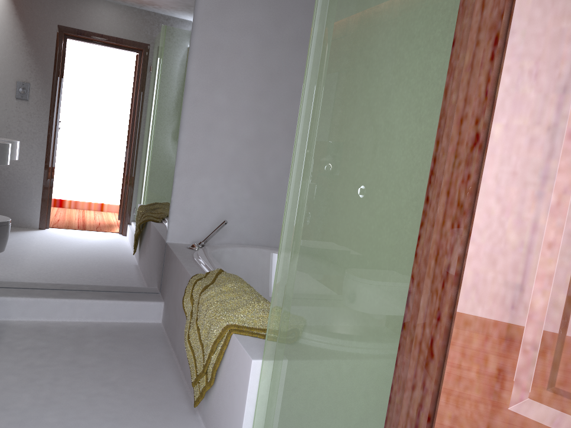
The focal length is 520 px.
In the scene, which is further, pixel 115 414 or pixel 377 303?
pixel 115 414

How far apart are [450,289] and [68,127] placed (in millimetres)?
2700

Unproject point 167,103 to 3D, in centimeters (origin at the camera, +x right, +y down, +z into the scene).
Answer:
(-70, -65, 309)

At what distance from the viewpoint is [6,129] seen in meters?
2.82

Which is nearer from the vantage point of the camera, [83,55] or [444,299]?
[444,299]

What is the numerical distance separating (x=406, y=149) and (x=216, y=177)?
233 centimetres

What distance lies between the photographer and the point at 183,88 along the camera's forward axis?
311 centimetres

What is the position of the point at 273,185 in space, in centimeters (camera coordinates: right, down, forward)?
(-8, -18, 343)

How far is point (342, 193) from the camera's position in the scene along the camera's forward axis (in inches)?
51.1

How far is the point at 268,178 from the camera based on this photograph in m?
3.41

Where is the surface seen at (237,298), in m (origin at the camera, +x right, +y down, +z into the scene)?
(-0.19, 0.33, 2.06)

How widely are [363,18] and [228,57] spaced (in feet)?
6.70

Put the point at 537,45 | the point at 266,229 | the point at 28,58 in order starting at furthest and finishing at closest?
the point at 266,229 > the point at 28,58 > the point at 537,45

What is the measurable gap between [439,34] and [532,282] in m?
0.58

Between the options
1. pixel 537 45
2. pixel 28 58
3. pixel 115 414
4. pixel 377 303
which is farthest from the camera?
pixel 28 58

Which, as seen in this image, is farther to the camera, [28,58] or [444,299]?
[28,58]

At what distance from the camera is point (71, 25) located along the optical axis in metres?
2.85

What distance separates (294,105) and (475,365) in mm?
2900

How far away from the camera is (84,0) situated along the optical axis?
2856 mm

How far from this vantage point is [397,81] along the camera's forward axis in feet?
3.67

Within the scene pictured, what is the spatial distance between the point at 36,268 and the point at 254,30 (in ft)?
6.25

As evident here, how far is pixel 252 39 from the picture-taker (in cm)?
324

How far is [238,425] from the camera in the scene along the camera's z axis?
167 cm
